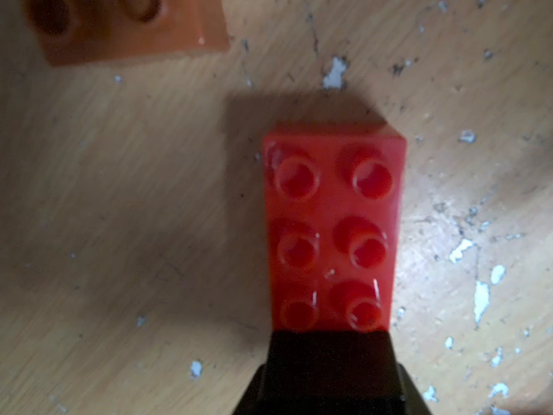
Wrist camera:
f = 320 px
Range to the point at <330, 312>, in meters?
around 0.084 m
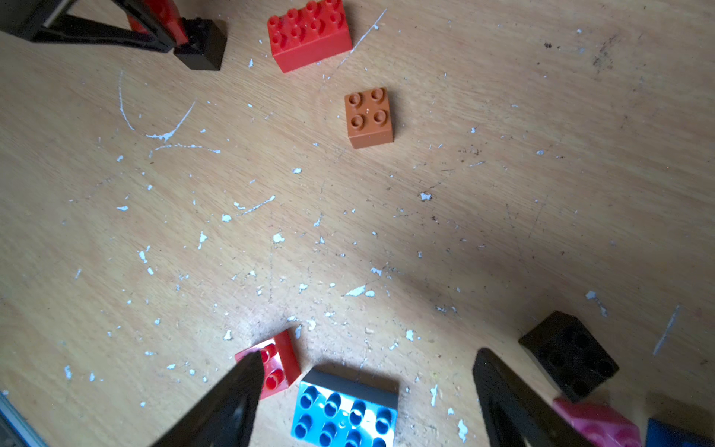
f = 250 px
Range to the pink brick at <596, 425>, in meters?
around 0.134 m
